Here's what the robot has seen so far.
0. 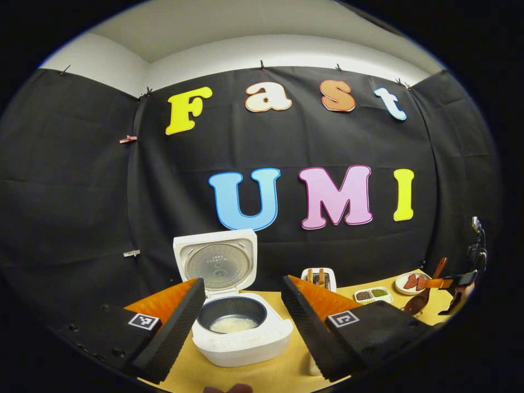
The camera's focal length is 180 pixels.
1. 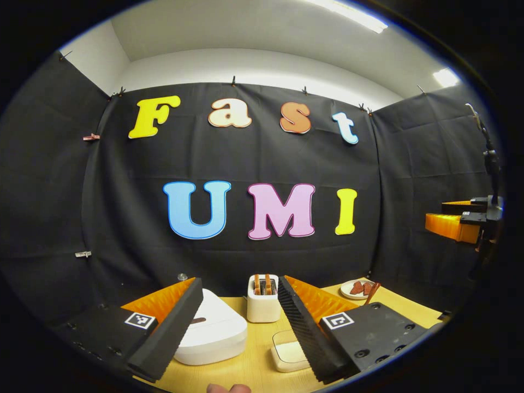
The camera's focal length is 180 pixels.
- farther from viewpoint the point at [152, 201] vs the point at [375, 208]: The point at [375, 208].
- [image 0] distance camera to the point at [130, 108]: 73.6 cm.
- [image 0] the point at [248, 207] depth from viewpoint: 77.5 cm.
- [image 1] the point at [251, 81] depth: 90.2 cm.
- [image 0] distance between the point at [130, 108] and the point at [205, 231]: 100.1 cm.
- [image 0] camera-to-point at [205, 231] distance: 78.4 cm.
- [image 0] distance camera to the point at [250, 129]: 76.9 cm.
